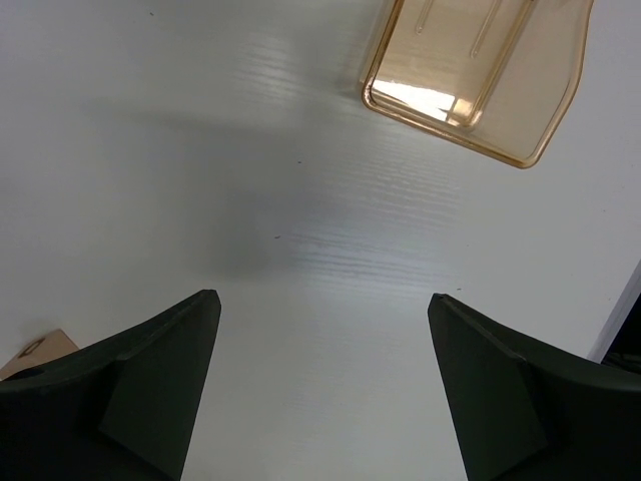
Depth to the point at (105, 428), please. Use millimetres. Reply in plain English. Relative to the camera, the point at (105, 428) sits at a depth of 73 mm.
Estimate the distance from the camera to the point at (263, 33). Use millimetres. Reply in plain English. Relative to the camera, the point at (263, 33) sits at a depth of 197 mm.
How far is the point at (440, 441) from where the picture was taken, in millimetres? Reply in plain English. In this image, the depth of the point at (440, 441) is roughly 321 mm.
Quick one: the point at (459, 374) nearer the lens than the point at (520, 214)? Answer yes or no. yes
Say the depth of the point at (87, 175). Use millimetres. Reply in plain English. Looking through the camera, the point at (87, 175) is about 223 mm away.
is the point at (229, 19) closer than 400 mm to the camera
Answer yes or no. yes
